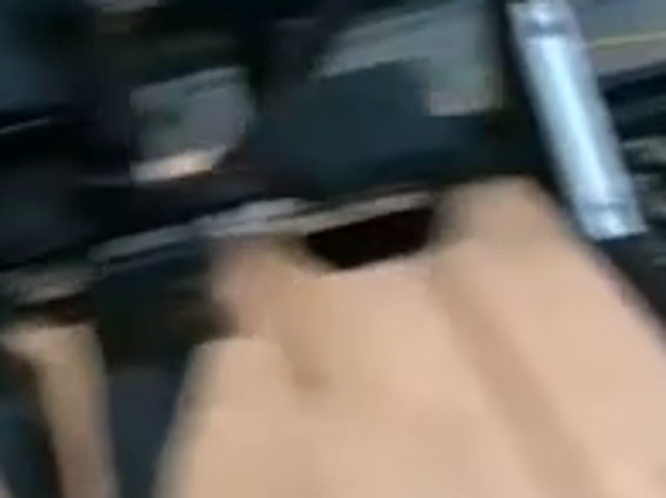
Please determine how far apart the spot at (438, 411) and the spot at (630, 141) are. Give it in m. -> 0.295 m.
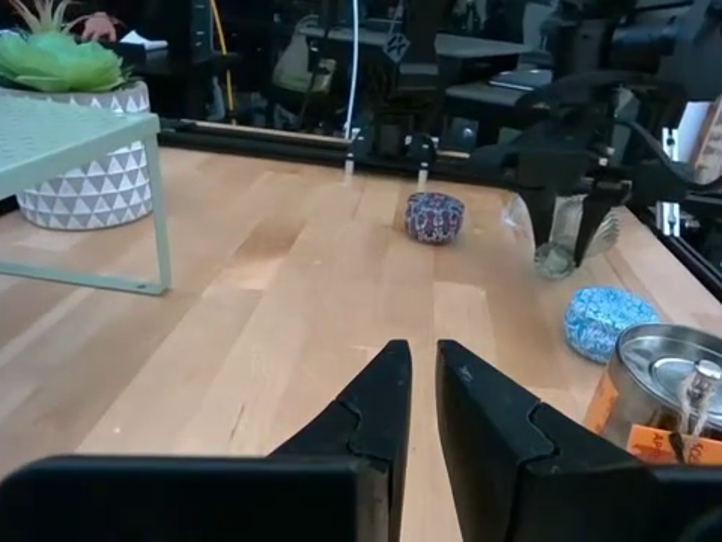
Please determine how far apart the spot at (72, 288) and the spot at (603, 443) are. Give it in m. -> 0.430 m.
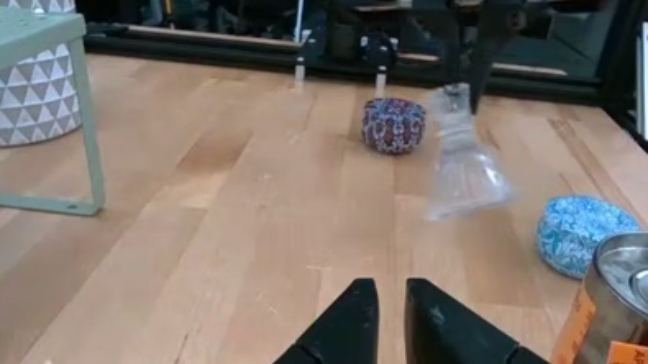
Please determine how far apart the spot at (286, 102) and the spot at (583, 340) are. Give it in m. -> 0.473 m.
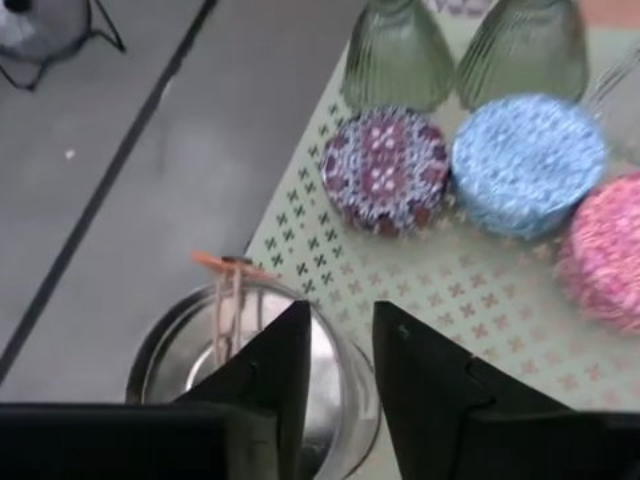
Please determine how far apart the spot at (188, 31) and the spot at (288, 338) are. Give it in m. -> 2.184 m.
